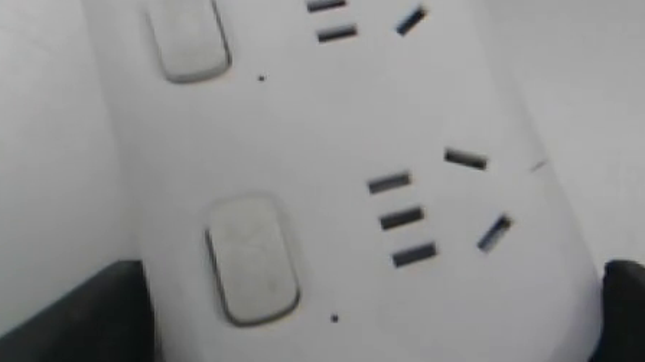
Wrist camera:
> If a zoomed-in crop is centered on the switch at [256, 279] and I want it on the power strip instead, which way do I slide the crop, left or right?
Right.
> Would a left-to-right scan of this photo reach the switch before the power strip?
Yes.
